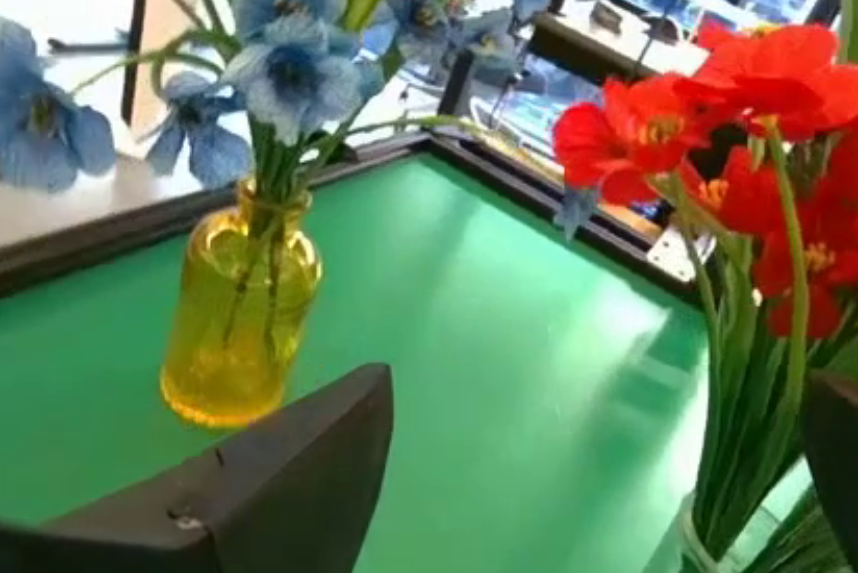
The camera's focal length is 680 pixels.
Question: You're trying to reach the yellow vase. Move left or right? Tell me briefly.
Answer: Hmm, left.

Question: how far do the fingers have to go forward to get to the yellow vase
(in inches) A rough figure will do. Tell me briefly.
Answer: 8 in ahead.

